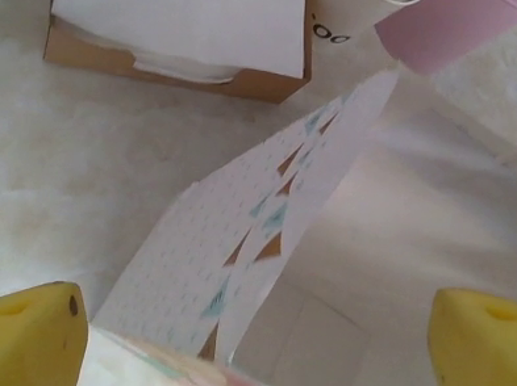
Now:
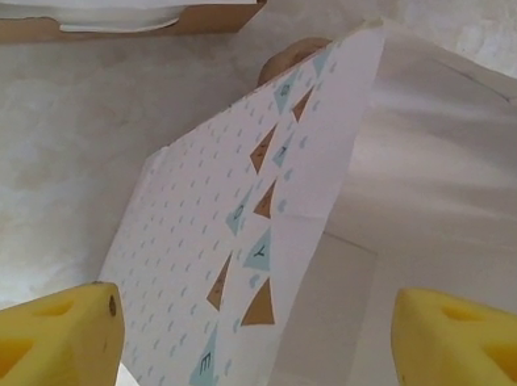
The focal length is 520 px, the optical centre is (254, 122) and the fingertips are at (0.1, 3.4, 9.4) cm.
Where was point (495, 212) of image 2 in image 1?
[476, 278]
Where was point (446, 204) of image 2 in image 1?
[432, 265]
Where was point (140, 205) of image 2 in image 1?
[162, 228]
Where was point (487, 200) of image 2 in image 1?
[470, 263]
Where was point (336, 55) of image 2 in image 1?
[358, 90]
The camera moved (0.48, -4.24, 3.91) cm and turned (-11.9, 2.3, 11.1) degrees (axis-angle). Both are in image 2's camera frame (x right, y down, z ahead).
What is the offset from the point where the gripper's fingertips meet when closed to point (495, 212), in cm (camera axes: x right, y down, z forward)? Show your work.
Same point in image 1: (476, 278)
Lens distortion: small
Corrected for the turn = (476, 278) rotated by (11.9, -2.3, -11.1) degrees = (460, 124)
Disparity in y = 124 − 212 = -88 px
Pixels from centre = 124 − 122 = 2 px
Depth = (focal length × move down − pixels from centre × move ahead) ÷ disparity = (520 × (-4.24) − 2 × 3.91) ÷ (-88) = (-2204.8 − 7.82) ÷ (-88) = -2212.62 ÷ (-88) = 25.1 cm
Right of the camera = (x − centre x) × depth ÷ focal length = (495 − 254) × 25.1 ÷ 520 = 11.6 cm
Down from the camera = (y − centre y) × depth ÷ focal length = (212 − 122) × 25.1 ÷ 520 = 4.3 cm
From the fingertips = (right, down, depth) − fingertips = (11.6, 4.3, 25.1) − (0.1, 3.4, 9.4) = (11.5, 0.9, 15.7) cm
Between the fingers? no
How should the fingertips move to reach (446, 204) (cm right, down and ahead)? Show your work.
Same point in image 1: (432, 265)
Lens distortion: small
Corrected for the turn = (432, 265) rotated by (11.9, -2.3, -11.1) degrees = (417, 120)
Disparity in y = 120 − 204 = -84 px
Pixels from centre = 120 − 122 = -2 px
Depth = (focal length × move down − pixels from centre × move ahead) ÷ disparity = (520 × (-4.24) − (-2) × 3.91) ÷ (-84) = (-2204.8 − (-7.82)) ÷ (-84) = -2196.98 ÷ (-84) = 26.2 cm
Right of the camera = (x − centre x) × depth ÷ focal length = (446 − 254) × 26.2 ÷ 520 = 9.7 cm
Down from the camera = (y − centre y) × depth ÷ focal length = (204 − 122) × 26.2 ÷ 520 = 4.1 cm
From the fingertips = (right, down, depth) − fingertips = (9.7, 4.1, 26.2) − (0.1, 3.4, 9.4) = (9.6, 0.7, 16.8) cm
Between the fingers? no
